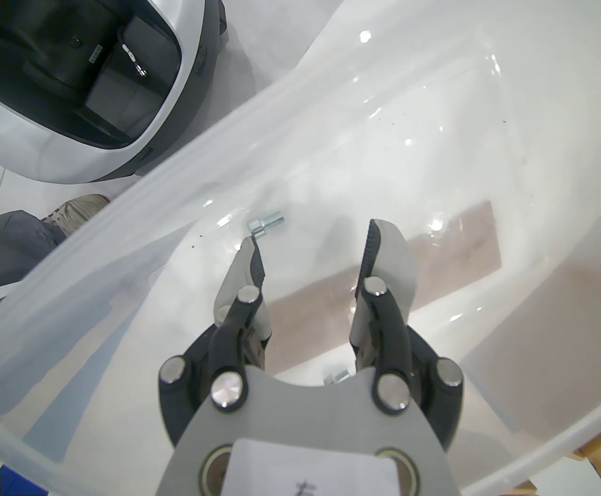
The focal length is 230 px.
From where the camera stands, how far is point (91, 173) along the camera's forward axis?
43.8 centimetres

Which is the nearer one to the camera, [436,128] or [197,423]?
[197,423]

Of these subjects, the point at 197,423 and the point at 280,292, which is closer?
the point at 197,423

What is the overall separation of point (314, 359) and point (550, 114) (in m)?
0.244

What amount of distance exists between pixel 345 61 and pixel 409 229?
0.108 metres

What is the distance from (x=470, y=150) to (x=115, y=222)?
0.227 meters

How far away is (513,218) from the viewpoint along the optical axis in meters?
0.161

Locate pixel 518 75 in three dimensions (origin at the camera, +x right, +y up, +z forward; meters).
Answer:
(0.130, 0.097, 0.129)

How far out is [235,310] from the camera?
77 mm

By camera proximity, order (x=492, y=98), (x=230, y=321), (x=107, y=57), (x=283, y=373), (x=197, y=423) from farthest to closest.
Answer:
1. (x=107, y=57)
2. (x=283, y=373)
3. (x=492, y=98)
4. (x=230, y=321)
5. (x=197, y=423)

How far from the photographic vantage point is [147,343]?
163mm

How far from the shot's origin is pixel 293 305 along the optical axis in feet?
0.537

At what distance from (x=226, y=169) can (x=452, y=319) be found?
0.689 feet

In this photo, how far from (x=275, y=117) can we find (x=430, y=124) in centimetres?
9.2

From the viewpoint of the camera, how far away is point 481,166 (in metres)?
0.146

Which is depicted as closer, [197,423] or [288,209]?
[197,423]

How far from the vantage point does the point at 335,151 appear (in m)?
0.133

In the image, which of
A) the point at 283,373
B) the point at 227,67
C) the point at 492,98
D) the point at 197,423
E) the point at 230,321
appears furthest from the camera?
the point at 227,67

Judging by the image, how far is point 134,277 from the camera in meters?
0.144

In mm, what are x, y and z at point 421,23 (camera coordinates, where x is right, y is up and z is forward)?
(62, 114, 116)

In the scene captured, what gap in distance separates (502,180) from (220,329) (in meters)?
0.193

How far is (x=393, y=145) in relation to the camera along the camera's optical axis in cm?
13.6

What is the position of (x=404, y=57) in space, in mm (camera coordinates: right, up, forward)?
(54, 97, 121)
